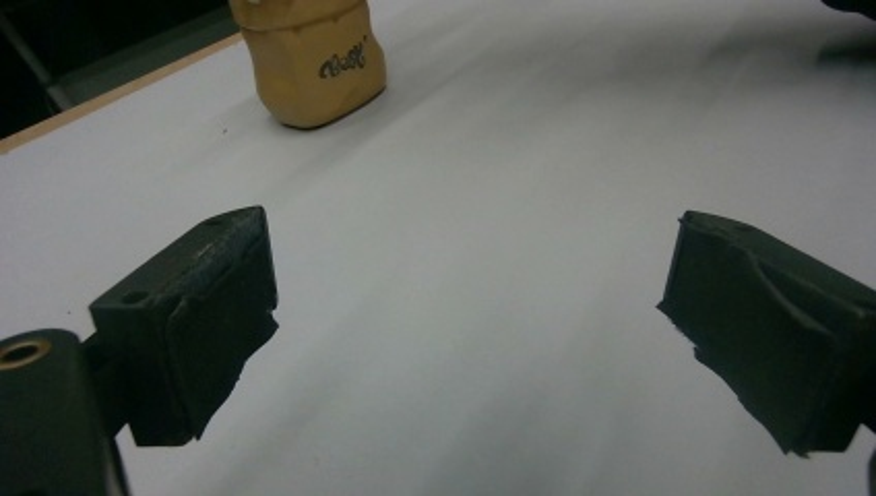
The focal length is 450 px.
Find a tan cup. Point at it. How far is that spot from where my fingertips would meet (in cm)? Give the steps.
Where the fingertips would meet: pixel (478, 256), depth ≈ 11.2 cm
Tan cup: pixel (310, 42), depth ≈ 24.7 cm
Ahead = object depth − fingertip depth = 24.7 − 11.2 = 13.5 cm
Right of the fingertips ≈ -8.0 cm
Down from the fingertips ≈ -11.6 cm
Straight-line distance = √(ahead² + right² + down²) = √(13.5² + (-8.0)² + (-11.6)²) = 19.5 cm
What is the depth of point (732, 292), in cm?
7.6
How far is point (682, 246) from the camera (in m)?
0.09
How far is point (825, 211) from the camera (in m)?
0.17
